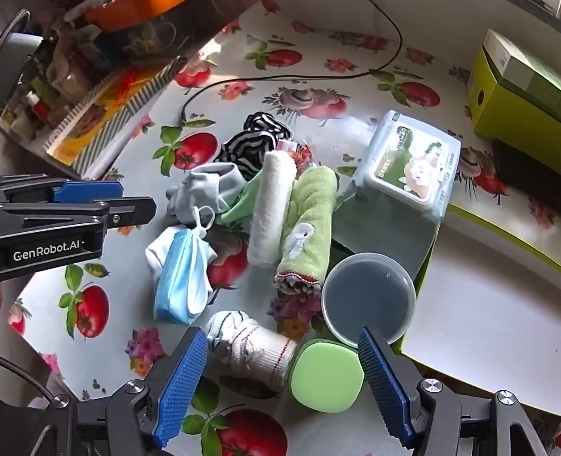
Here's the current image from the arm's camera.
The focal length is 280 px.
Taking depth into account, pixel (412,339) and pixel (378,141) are 18.8cm apart.
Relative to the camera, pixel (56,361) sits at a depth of 24.6cm.
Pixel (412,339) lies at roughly 21.4cm from the camera.
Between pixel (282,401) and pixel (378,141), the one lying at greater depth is pixel (378,141).
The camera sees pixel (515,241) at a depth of 20.9cm.
